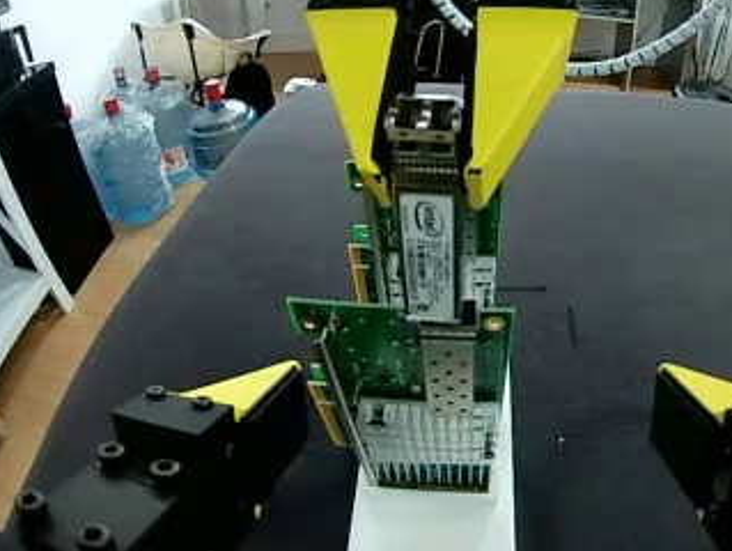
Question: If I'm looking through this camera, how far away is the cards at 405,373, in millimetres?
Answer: approx. 155 millimetres

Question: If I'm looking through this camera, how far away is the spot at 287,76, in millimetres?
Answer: approx. 2773 millimetres

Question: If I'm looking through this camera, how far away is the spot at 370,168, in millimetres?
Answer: approx. 110 millimetres

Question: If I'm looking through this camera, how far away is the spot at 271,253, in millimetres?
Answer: approx. 391 millimetres

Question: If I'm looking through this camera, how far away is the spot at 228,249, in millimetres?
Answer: approx. 402 millimetres

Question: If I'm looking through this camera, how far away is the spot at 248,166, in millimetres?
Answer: approx. 498 millimetres

